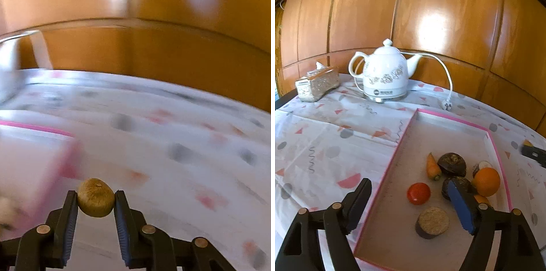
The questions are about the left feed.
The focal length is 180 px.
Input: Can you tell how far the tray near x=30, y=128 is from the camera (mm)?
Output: It's about 233 mm away.
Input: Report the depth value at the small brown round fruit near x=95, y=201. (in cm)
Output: The depth is 10.1 cm.
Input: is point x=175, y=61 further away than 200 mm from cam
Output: Yes.
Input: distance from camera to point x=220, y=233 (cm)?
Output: 17.3 cm or so.
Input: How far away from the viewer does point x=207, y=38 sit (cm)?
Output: It's about 31.2 cm away.
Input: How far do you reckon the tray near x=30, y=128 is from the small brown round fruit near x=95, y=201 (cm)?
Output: Around 19.5 cm, point to point.
